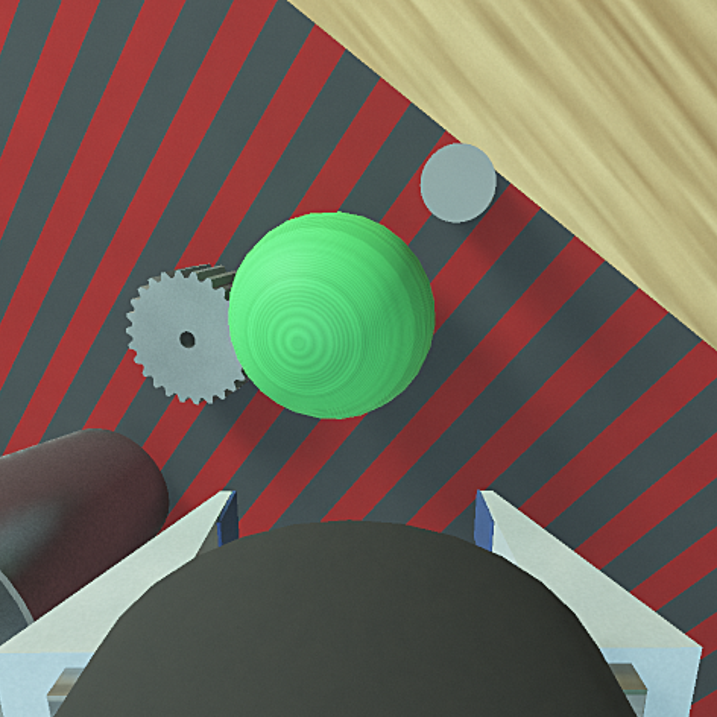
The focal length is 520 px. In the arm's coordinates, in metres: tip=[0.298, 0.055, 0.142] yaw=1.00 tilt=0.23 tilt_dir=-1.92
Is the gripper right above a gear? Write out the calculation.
Gear: at (173, 327)
Spot straight below the gripper: (403, 408)
Gap right in the picture: about -0.087 m
Gap up in the picture: about 0.033 m
Picture right, in the arm's axes = (cos(yaw), sin(yaw)) = (cos(1.00), sin(1.00)) = (0.540, 0.841)
Picture up, in the arm's axes = (-sin(yaw), cos(yaw)) = (-0.841, 0.540)
Move = gap right * picture right + gap up * picture up = -0.087 * (0.540, 0.841) + 0.033 * (-0.841, 0.540) = (-0.075, -0.055) m
Goal = tip + move = (0.298, 0.055) + (-0.075, -0.055) = (0.223, 0.000) m
Distance to move = sqrt((-0.075)^2 + (-0.055)^2) = 0.093 m
Lined up (within 0.02 m)? 0.093 >= 0.02, so no
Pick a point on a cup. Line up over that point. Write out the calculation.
Cup: at (26, 538)
Spot straight below the gripper: (403, 408)
Gap right in the picture: about -0.112 m
Gap up in the picture: about -0.027 m
Picture right, in the arm's axes = (cos(yaw), sin(yaw)) = (cos(1.00), sin(1.00)) = (0.540, 0.841)
Picture up, in the arm's axes = (-sin(yaw), cos(yaw)) = (-0.841, 0.540)
Move = gap right * picture right + gap up * picture up = -0.112 * (0.540, 0.841) + (-0.027) * (-0.841, 0.540) = (-0.038, -0.109) m
Goal = tip + move = (0.298, 0.055) + (-0.038, -0.109) = (0.260, -0.054) m
Distance to move = sqrt((-0.038)^2 + (-0.109)^2) = 0.115 m
Lined up already (within 0.02 m)? 0.115 >= 0.02, so no
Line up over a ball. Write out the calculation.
Ball: at (331, 315)
Spot straight below the gripper: (403, 408)
Gap right in the picture: about -0.010 m
Gap up in the picture: about 0.051 m
Picture right, in the arm's axes = (cos(yaw), sin(yaw)) = (cos(1.00), sin(1.00)) = (0.540, 0.841)
Picture up, in the arm's axes = (-sin(yaw), cos(yaw)) = (-0.841, 0.540)
Move = gap right * picture right + gap up * picture up = -0.010 * (0.540, 0.841) + 0.051 * (-0.841, 0.540) = (-0.048, 0.019) m
Goal = tip + move = (0.298, 0.055) + (-0.048, 0.019) = (0.250, 0.074) m
Distance to move = sqrt((-0.048)^2 + 0.019^2) = 0.052 m
Lined up already (within 0.02 m)? 0.052 >= 0.02, so no
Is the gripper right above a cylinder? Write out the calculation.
Cylinder: at (457, 183)
Spot straight below the gripper: (403, 408)
Gap right in the picture: about 0.019 m
Gap up in the picture: about 0.086 m
Picture right, in the arm's axes = (cos(yaw), sin(yaw)) = (cos(1.00), sin(1.00)) = (0.540, 0.841)
Picture up, in the arm's axes = (-sin(yaw), cos(yaw)) = (-0.841, 0.540)
Move = gap right * picture right + gap up * picture up = 0.019 * (0.540, 0.841) + 0.086 * (-0.841, 0.540) = (-0.062, 0.062) m
Goal = tip + move = (0.298, 0.055) + (-0.062, 0.062) = (0.236, 0.117) m
Distance to move = sqrt((-0.062)^2 + 0.062^2) = 0.088 m
Lined up (within 0.02 m)? 0.088 >= 0.02, so no
